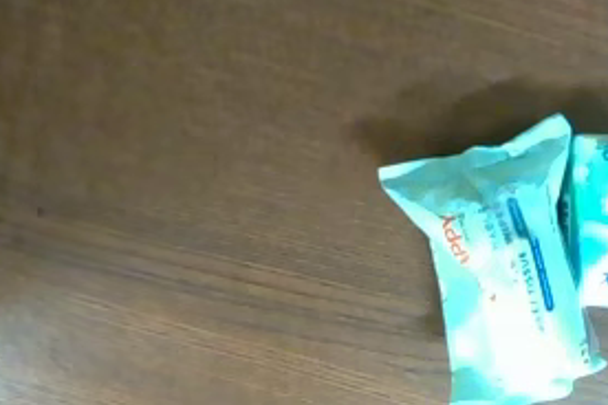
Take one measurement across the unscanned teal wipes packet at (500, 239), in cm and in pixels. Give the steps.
Real span ≈ 12.2 cm
Opposite edges: (473, 147), (549, 400)
Apparent span = √((549 - 473)² + (400 - 147)²) = 264 px
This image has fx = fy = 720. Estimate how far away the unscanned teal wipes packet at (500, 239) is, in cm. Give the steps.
Distance from the camera = focal length · real span / apparent span = 720 · 12.2 / 264 = 33.3 cm
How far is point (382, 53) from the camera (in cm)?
33.7
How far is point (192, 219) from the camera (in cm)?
34.8
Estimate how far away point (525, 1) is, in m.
0.33
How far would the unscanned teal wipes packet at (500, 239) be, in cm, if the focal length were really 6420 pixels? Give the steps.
Distance from the camera = focal length · real span / apparent span = 6420 · 12.2 / 264 = 296.7 cm
